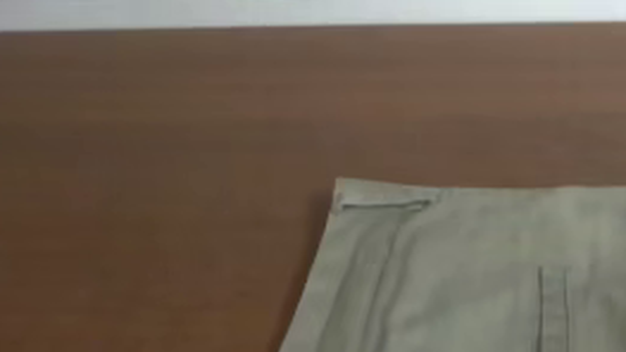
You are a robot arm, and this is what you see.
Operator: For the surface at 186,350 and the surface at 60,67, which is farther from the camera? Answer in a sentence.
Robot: Of the surface at 186,350 and the surface at 60,67, the more remote from the camera is the surface at 60,67.
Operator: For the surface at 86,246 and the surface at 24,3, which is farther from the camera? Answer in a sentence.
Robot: Of the surface at 86,246 and the surface at 24,3, the more remote from the camera is the surface at 24,3.
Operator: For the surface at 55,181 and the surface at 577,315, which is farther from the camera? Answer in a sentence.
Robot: Of the surface at 55,181 and the surface at 577,315, the more remote from the camera is the surface at 55,181.
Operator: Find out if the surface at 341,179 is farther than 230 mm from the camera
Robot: yes
